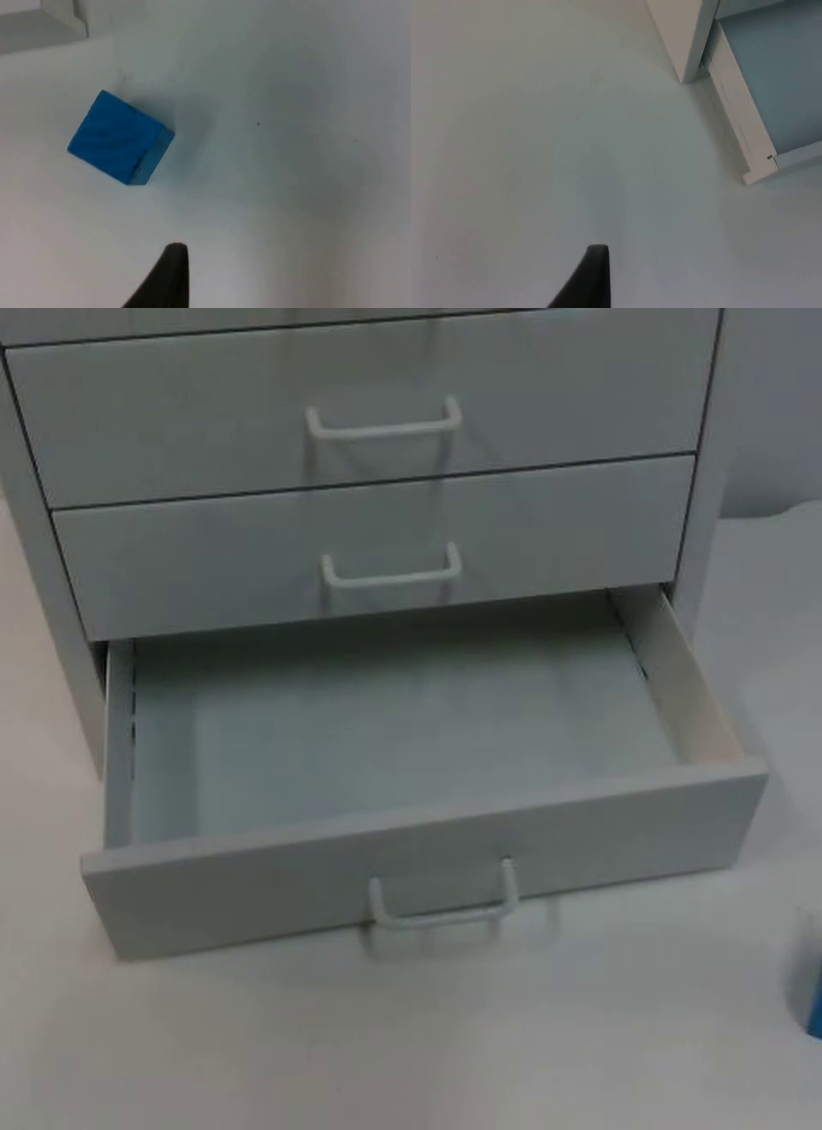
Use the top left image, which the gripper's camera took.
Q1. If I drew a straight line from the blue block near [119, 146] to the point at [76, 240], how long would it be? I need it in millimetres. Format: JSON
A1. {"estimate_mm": 97}

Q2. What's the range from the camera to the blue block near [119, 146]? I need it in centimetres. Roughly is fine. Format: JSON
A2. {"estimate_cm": 26}

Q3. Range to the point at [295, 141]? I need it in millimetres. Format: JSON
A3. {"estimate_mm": 300}

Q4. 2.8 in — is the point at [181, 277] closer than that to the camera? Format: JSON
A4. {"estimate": false}

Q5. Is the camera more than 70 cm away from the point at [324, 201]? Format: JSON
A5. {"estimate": false}

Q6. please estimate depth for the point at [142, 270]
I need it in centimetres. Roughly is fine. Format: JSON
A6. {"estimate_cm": 30}

